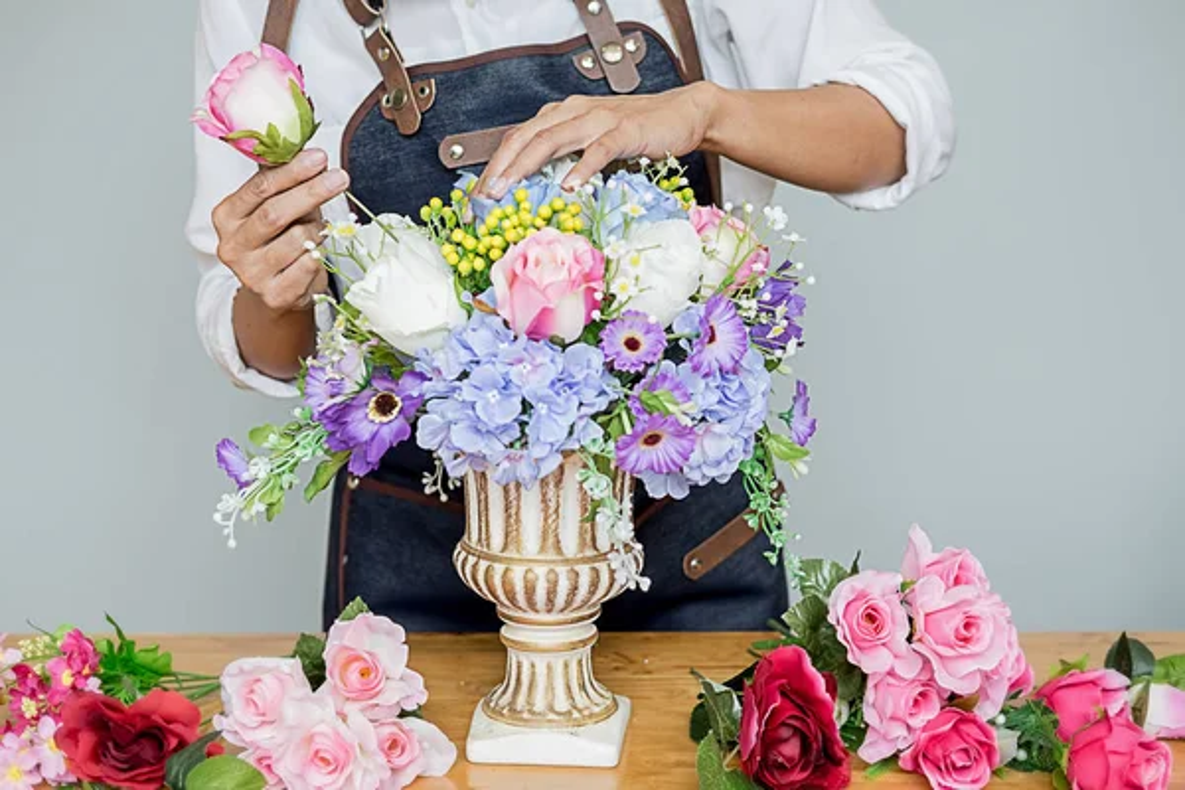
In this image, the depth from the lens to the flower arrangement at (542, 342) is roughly 5.3 ft.
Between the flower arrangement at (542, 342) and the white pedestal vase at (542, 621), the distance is 0.8 ft.
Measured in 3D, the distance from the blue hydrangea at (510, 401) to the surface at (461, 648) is 1.5 ft.
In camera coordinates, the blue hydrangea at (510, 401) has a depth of 5.2 ft.
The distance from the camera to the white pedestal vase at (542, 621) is 5.7 ft.
